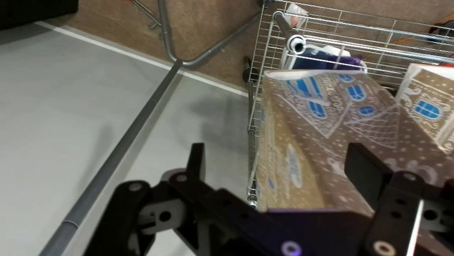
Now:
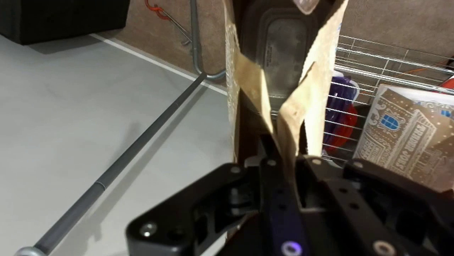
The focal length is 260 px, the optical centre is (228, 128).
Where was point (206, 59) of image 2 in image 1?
[178, 43]
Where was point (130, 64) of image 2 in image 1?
[90, 55]
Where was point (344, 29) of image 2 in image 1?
[326, 2]
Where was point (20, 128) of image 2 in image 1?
out of view
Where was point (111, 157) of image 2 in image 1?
[82, 174]
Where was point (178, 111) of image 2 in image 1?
[154, 106]
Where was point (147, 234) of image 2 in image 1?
on the gripper
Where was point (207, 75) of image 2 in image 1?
[183, 62]
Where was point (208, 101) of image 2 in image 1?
[187, 91]
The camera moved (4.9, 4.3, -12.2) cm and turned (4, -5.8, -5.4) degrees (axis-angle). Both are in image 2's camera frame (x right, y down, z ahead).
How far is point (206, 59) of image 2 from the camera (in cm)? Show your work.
Same point in image 1: (178, 43)
Lens distortion: small
Corrected for the turn = (178, 43) rotated by (-4, 5.8, 5.4) degrees = (213, 61)
Disparity in x = 213 - 206 = 7 px, too small to triangulate
Depth by eye: about 162.1 cm
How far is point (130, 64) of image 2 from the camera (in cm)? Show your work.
Same point in image 1: (90, 55)
Lens distortion: small
Corrected for the turn = (90, 55) rotated by (-4, 5.8, 5.4) degrees = (130, 66)
Disparity in y = 66 - 64 = 2 px, too small to triangulate
Depth by eye: about 149.4 cm
